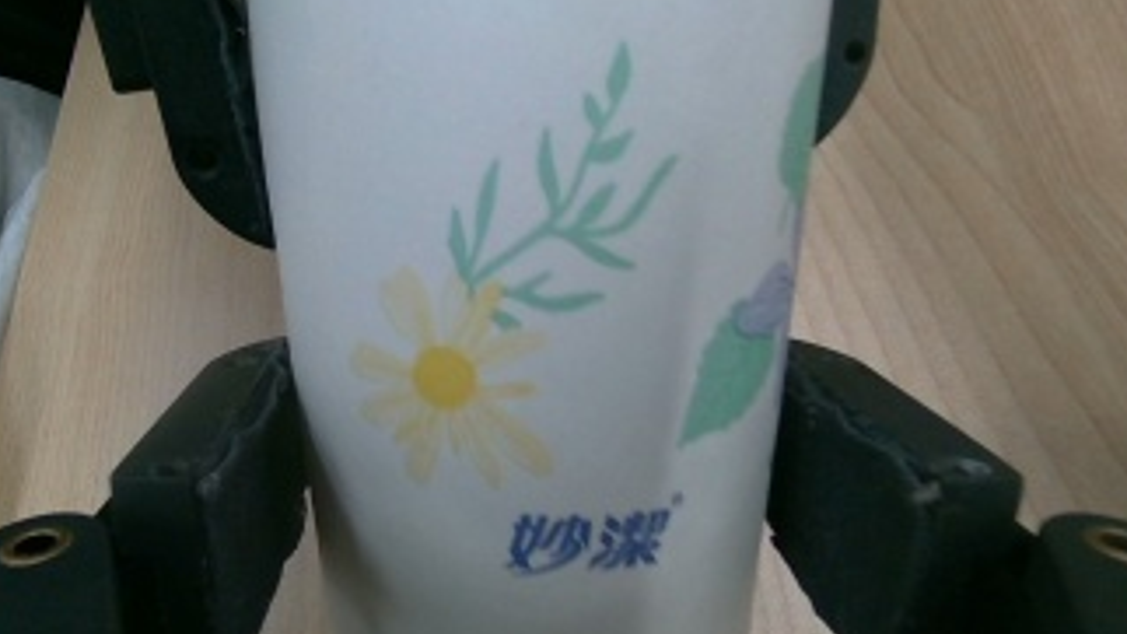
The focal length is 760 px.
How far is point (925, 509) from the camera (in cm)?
6.5
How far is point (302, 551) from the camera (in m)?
0.17
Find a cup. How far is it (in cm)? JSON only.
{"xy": [540, 92], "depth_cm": 5.7}
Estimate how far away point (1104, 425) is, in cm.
15.3
